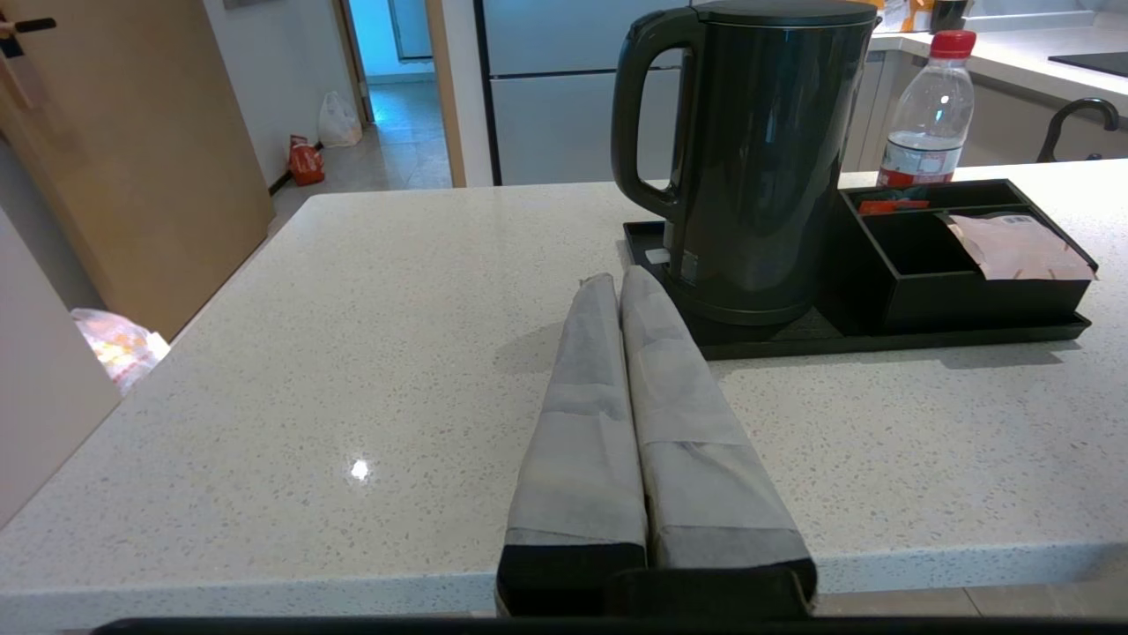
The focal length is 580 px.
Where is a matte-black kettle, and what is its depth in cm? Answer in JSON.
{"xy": [773, 56], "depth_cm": 39.0}
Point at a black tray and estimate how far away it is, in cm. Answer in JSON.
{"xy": [828, 332], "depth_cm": 50.0}
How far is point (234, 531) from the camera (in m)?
0.353
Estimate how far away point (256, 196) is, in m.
2.862
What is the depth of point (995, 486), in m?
0.361
